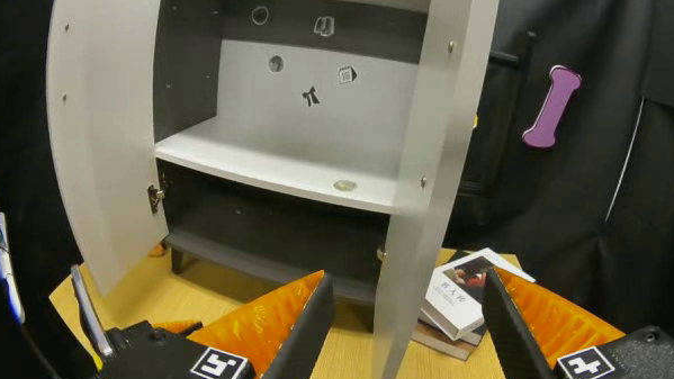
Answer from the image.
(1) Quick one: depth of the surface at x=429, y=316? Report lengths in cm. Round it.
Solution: approximately 56 cm
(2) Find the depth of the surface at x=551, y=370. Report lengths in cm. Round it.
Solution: approximately 7 cm
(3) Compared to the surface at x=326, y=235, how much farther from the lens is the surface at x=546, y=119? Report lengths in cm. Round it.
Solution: approximately 20 cm
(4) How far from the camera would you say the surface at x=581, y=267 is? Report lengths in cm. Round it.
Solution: approximately 104 cm
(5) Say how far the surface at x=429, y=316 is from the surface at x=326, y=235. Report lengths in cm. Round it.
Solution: approximately 26 cm
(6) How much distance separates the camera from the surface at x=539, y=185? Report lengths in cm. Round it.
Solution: approximately 97 cm
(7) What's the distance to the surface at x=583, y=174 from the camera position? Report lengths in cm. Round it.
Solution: approximately 90 cm
